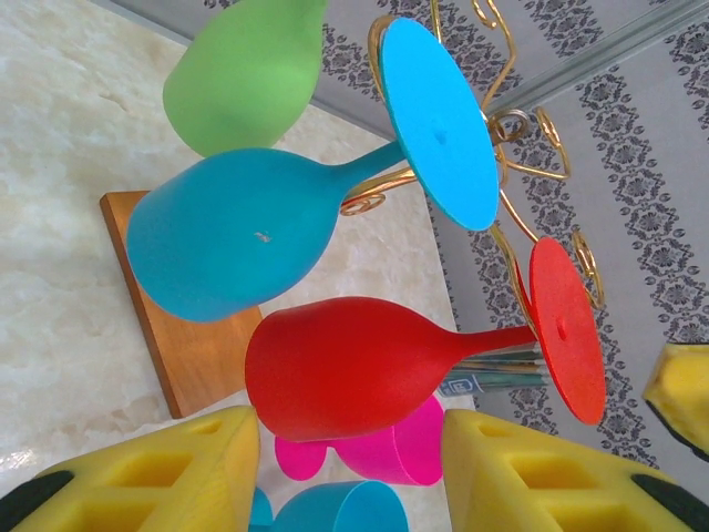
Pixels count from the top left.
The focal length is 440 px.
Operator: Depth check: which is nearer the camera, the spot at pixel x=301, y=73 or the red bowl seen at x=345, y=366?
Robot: The red bowl seen at x=345, y=366
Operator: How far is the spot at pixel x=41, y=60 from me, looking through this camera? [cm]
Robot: 40.0 cm
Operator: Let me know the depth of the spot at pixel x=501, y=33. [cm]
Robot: 67.0 cm
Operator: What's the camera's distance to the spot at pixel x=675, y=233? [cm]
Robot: 66.0 cm
